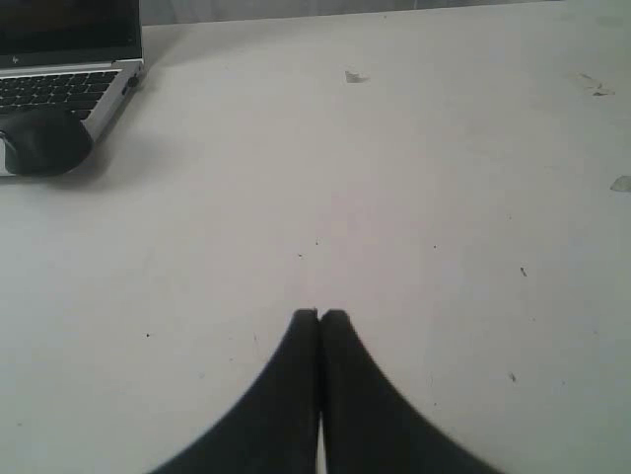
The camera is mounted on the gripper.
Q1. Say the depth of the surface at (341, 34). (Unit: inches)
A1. 24.4 inches from the camera.

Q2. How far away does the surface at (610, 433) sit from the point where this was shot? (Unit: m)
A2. The camera is 0.229 metres from the surface at (610, 433).

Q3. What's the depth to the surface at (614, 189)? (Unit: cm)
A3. 35.5 centimetres.

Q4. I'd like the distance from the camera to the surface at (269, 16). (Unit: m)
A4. Maybe 0.693 metres.

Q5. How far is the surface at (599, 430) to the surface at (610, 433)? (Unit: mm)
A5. I get 5 millimetres.

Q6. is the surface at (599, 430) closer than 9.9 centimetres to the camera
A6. No.

